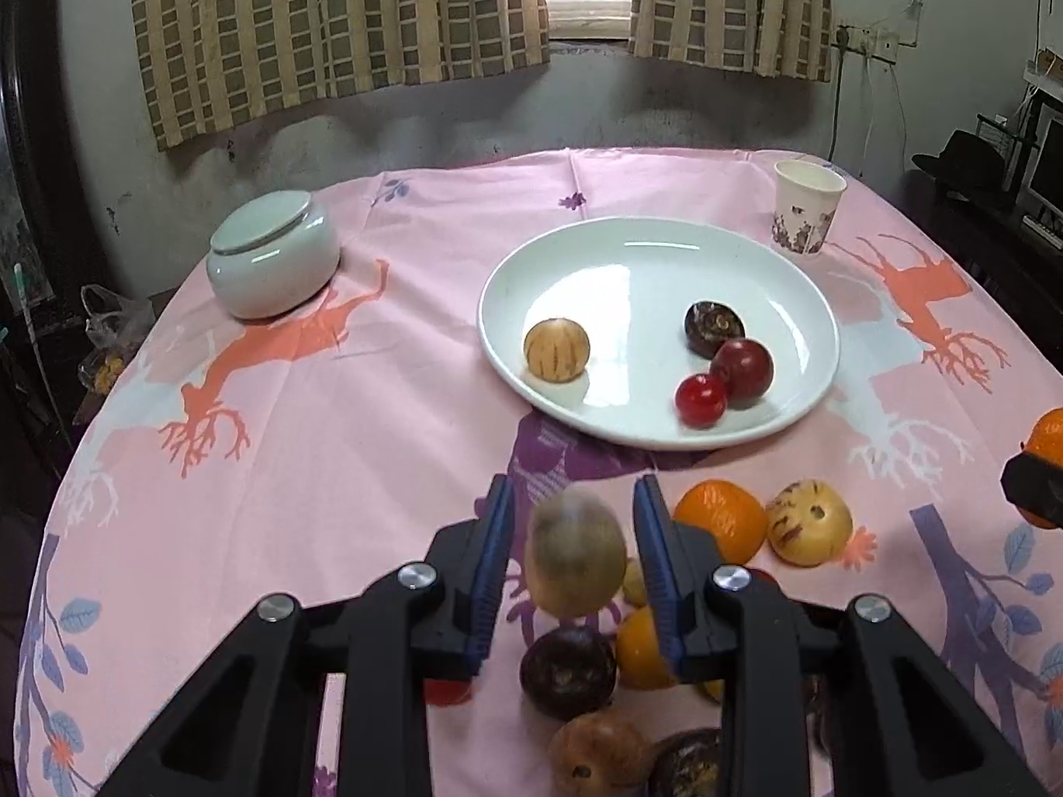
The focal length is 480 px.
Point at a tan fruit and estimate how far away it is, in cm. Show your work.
Position in the image: (557, 351)
Endpoints: (524, 350), (590, 350)
Size in the image = 590 - 524 = 66 px
True size ≈ 4.1 cm
Distance = focal length * true size / size in the image = 480 * 4.1 / 66 = 29.8 cm
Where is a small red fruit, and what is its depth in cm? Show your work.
Position in the image: (701, 401)
Endpoints: (674, 401), (727, 401)
Size in the image = 727 - 674 = 53 px
True size ≈ 3.0 cm
Distance = focal length * true size / size in the image = 480 * 3.0 / 53 = 27.2 cm
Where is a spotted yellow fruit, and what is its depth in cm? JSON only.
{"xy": [809, 521], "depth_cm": 20.6}
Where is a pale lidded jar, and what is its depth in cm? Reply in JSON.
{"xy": [274, 254], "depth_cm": 34.5}
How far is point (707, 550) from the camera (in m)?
0.087
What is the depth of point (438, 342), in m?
0.341
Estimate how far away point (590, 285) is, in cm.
38.3
